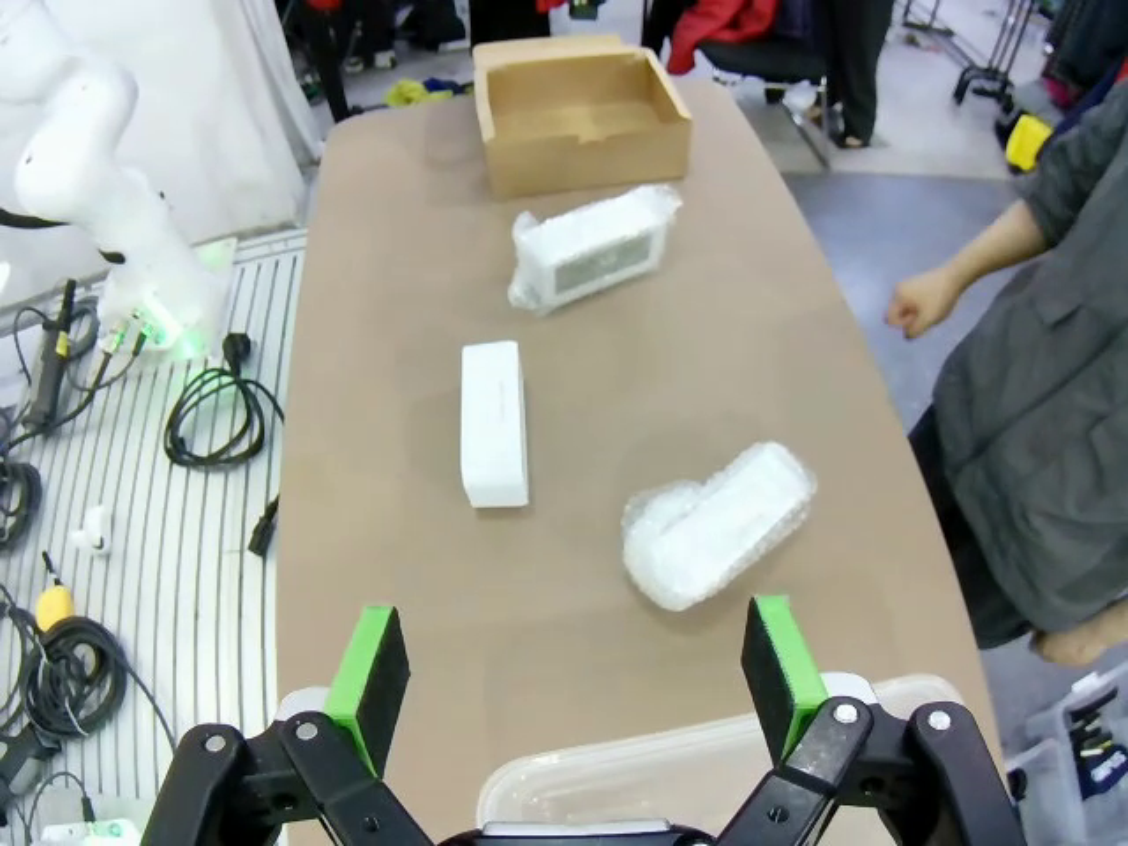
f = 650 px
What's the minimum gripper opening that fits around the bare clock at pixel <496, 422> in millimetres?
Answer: That'd be about 50 millimeters.
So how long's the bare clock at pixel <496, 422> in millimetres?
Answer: I'd say 139 millimeters.
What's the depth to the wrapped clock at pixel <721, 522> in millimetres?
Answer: I'd estimate 445 millimeters.
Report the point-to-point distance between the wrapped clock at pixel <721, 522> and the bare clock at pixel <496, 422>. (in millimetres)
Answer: The distance is about 190 millimeters.
